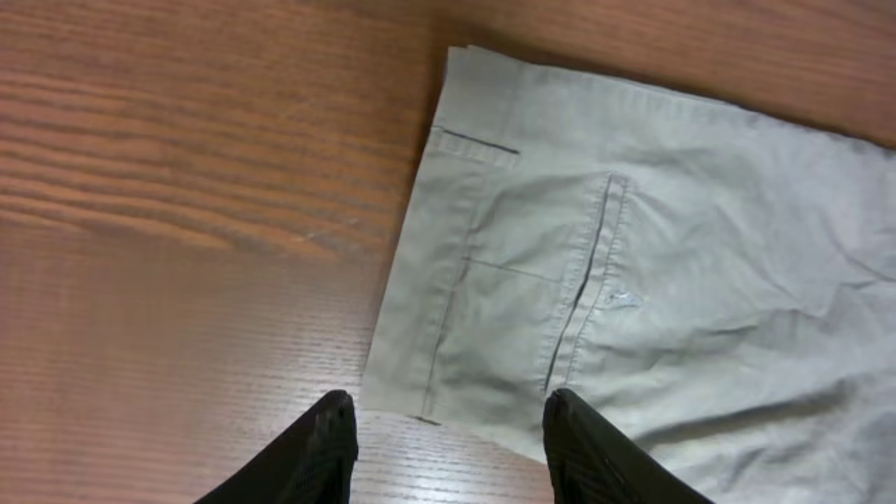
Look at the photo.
Centering the tool tip on the fabric at (646,254) calls for a sideways translation of 12.5cm to the right.
Depth-wise, along the approach, the fabric at (646,254) lies in front of the fingers by 19.0cm.
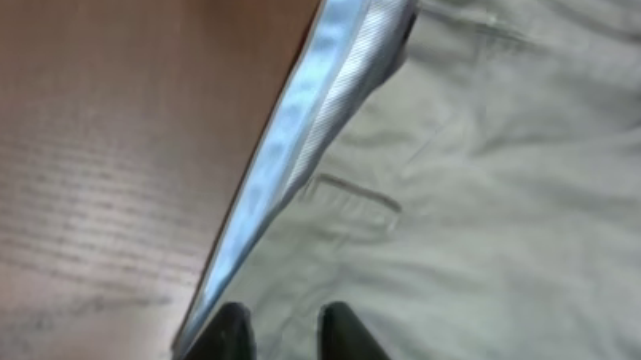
Centering the tool tip on the fabric at (539,215) calls for a sideways translation of 13.6cm to the right.
Depth-wise, along the approach, the fabric at (539,215) lies in front of the fingers by 16.2cm.
